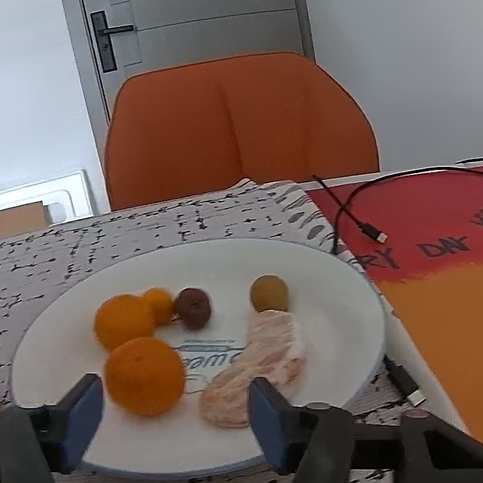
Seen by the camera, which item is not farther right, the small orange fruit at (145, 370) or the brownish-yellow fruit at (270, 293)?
the small orange fruit
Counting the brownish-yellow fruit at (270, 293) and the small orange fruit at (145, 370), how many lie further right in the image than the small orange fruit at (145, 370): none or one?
one
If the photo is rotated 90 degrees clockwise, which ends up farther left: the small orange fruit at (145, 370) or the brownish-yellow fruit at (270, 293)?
the small orange fruit
